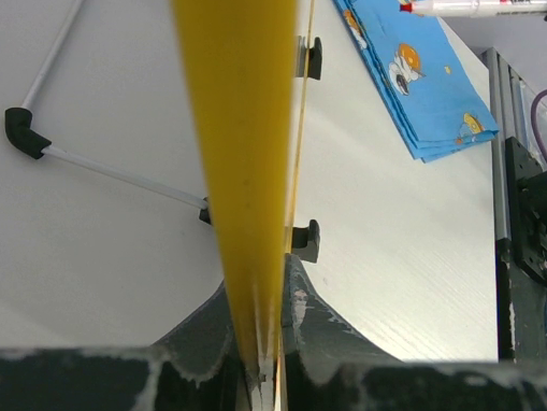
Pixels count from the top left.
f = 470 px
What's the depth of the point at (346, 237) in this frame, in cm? 32.4cm
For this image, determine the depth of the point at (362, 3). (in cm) 46.7cm
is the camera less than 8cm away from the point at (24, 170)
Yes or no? No
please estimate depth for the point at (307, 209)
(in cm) 31.1cm
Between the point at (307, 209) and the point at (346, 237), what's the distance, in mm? 36mm
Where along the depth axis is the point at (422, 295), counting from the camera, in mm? 350mm
